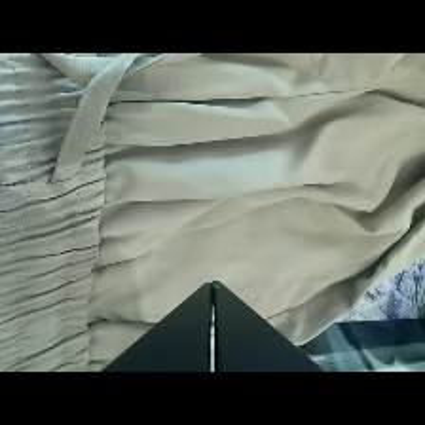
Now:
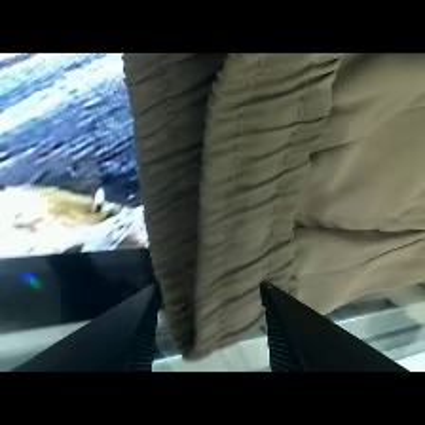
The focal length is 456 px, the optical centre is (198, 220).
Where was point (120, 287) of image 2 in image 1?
out of view
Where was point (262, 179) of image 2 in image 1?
[47, 289]
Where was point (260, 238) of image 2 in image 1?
[53, 331]
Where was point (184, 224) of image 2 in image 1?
out of view
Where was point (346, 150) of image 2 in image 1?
[134, 263]
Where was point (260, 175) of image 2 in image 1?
[44, 286]
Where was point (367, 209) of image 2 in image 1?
[165, 306]
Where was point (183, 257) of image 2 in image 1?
out of view
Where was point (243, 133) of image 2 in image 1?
[23, 259]
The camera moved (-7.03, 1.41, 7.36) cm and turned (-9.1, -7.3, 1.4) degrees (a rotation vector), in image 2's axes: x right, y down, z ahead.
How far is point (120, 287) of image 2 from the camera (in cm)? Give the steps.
In image 1: out of view, so can't triangulate
Depth by eye: about 23.6 cm
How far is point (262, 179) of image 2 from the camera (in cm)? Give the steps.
In image 1: (47, 289)
Lens distortion: small
Corrected for the turn = (47, 289) rotated by (9.1, 7.3, -1.4) degrees = (111, 218)
Shift in x = 111 - 262 = -151 px
Pixels from centre = 111 - 198 = -87 px
Depth = (focal length * move right - pixels from centre * move ahead) / shift = (456 * (-7.03) - (-87) * 7.36) / (-151) = (-3205.68 - (-640.32)) / (-151) = -2565.36 / (-151) = 17.0 cm
